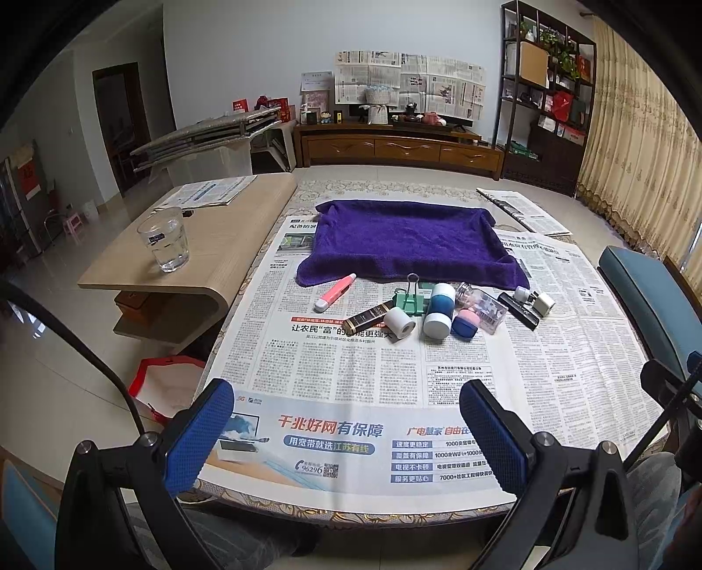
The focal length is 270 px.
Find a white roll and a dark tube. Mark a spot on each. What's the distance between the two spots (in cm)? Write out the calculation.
White roll: at (399, 323), depth ≈ 32.7 cm
Dark tube: at (366, 317), depth ≈ 35.5 cm
Gap across the image ≈ 3.9 cm
Depth gap = 35.5 − 32.7 = 2.8 cm
Distance = √(gap across the image² + depth gap²) = √(3.9² + 2.8²) = 4.8 cm
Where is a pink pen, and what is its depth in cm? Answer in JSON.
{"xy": [335, 293], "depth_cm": 38.7}
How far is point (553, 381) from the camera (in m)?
0.277
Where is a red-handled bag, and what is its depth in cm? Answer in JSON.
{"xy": [166, 385], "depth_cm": 49.5}
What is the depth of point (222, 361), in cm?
31.9
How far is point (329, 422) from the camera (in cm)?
26.7
